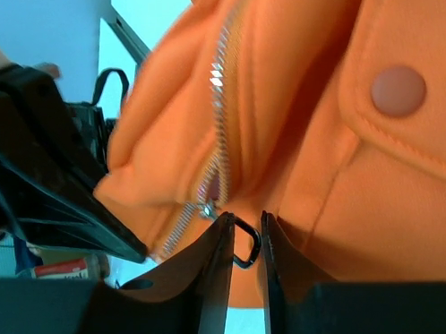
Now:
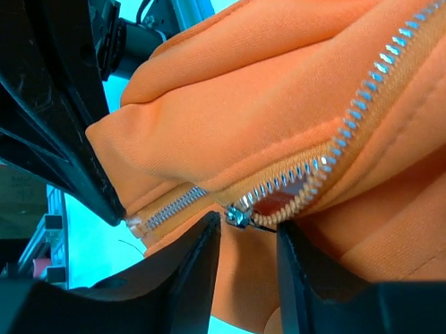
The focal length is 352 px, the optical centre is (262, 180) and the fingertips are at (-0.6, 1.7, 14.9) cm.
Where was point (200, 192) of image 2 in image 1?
[190, 207]
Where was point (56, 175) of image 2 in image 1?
[87, 242]
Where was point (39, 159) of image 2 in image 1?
[71, 236]
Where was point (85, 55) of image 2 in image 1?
[76, 141]
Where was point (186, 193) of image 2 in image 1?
[182, 212]
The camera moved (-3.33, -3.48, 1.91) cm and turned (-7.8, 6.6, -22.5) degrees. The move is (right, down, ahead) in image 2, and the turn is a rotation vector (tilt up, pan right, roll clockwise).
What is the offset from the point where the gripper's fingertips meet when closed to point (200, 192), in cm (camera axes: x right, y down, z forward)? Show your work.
In image 1: (190, 207)
Lens distortion: small
Without the rotation = (190, 207) rotated by (7.8, -6.6, 22.5) degrees = (151, 121)
Shift in y = 121 - 192 = -71 px
Pixels from centre = 121 - 180 = -59 px
Depth = (focal length × move down - pixels from centre × move ahead) / shift = (352 × (-3.48) - (-59) × 1.91) / (-71) = (-1224.96 - (-112.69)) / (-71) = -1112.27 / (-71) = 15.7 cm
Right of the camera = (x - centre x) × depth / focal length = (200 - 262) × 15.7 / 352 = -2.8 cm
Down from the camera = (y - centre y) × depth / focal length = (192 - 180) × 15.7 / 352 = 0.5 cm
From the fingertips = (right, down, depth) - fingertips = (-2.8, 0.5, 15.7) - (-0.6, 1.7, 14.9) = (-2.2, -1.2, 0.8) cm
Would the fingertips close on that exact spot? maybe
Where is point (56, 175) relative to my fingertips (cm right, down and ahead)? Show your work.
In image 1: (87, 242)
Lens distortion: small
Without the rotation = (87, 242) rotated by (7.8, -6.6, 22.5) degrees = (32, 113)
Shift in y = 113 - 175 = -62 px
Pixels from centre = 113 - 180 = -67 px
Depth = (focal length × move down - pixels from centre × move ahead) / shift = (352 × (-3.48) - (-67) × 1.91) / (-62) = (-1224.96 - (-127.97)) / (-62) = -1096.99 / (-62) = 17.7 cm
Right of the camera = (x - centre x) × depth / focal length = (56 - 262) × 17.7 / 352 = -10.4 cm
Down from the camera = (y - centre y) × depth / focal length = (175 - 180) × 17.7 / 352 = -0.3 cm
From the fingertips = (right, down, depth) - fingertips = (-10.4, -0.3, 17.7) - (-0.6, 1.7, 14.9) = (-9.8, -2.0, 2.8) cm
Would the fingertips close on that exact spot? no
